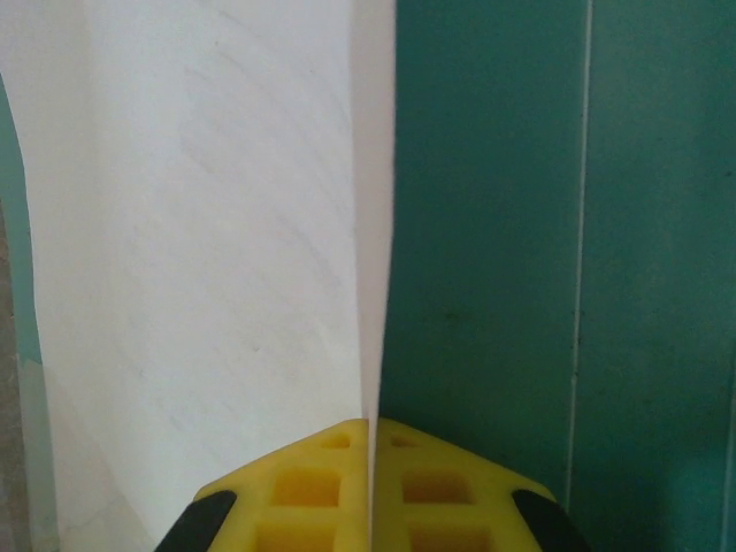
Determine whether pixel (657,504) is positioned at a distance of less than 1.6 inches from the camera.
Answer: No.
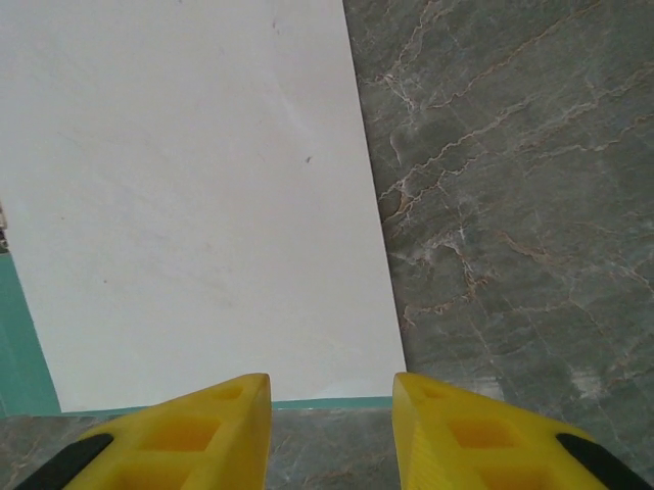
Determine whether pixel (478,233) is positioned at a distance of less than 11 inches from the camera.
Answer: Yes.
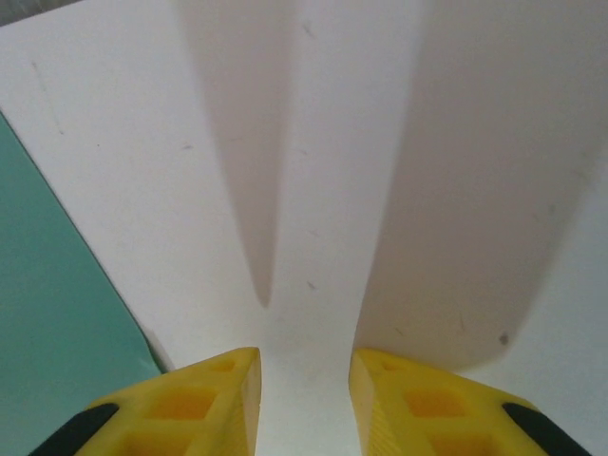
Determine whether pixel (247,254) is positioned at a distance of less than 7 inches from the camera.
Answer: Yes.
